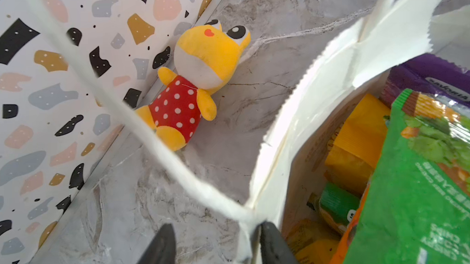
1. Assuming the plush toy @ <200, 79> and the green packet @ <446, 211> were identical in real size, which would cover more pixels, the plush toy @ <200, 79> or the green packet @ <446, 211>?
the green packet
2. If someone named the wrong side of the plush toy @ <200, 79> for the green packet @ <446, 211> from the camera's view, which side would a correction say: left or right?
right
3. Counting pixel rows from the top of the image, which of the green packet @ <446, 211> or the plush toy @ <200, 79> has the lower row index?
the plush toy
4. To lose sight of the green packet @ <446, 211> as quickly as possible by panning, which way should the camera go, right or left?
left
